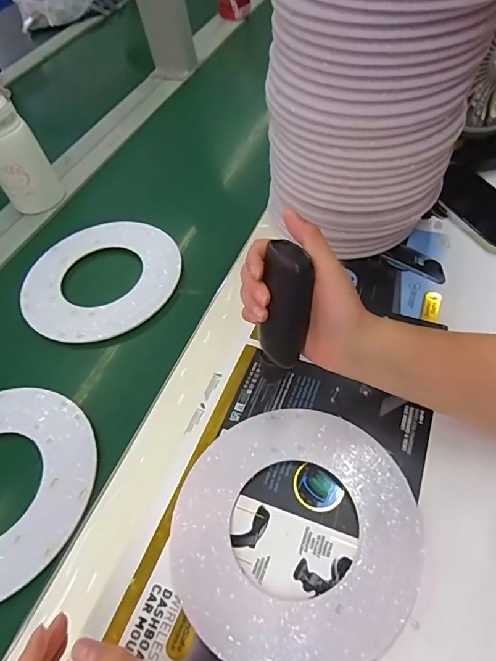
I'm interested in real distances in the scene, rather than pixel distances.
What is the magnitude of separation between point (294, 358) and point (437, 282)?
242mm

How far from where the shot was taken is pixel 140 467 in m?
0.40

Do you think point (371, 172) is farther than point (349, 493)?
Yes

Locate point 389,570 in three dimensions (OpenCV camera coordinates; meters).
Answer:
(0.108, 0.181, 0.328)

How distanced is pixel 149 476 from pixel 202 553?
81mm

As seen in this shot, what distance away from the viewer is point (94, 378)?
1.562ft

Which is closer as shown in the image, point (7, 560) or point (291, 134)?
point (7, 560)

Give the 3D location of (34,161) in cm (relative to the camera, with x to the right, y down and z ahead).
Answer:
(-29.3, -23.5, 61.6)

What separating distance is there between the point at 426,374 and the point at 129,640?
0.29 metres

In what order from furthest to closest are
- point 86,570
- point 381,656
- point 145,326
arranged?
point 145,326, point 86,570, point 381,656

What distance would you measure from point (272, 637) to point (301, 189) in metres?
0.43

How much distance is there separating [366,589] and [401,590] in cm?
2.6

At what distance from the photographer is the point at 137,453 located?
40.7cm

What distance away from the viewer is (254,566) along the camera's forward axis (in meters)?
0.35

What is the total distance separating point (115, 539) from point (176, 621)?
0.08 meters

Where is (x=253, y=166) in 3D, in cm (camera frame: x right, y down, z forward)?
(1.1, -29.3, 76.7)

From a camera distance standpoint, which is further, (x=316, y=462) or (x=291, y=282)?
(x=316, y=462)

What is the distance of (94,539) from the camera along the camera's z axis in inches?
14.59

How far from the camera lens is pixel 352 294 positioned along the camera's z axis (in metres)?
0.32

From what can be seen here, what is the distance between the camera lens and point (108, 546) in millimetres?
366

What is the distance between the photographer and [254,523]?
1.201 ft

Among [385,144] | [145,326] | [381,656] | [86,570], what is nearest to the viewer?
[381,656]

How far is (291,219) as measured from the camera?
1.023ft
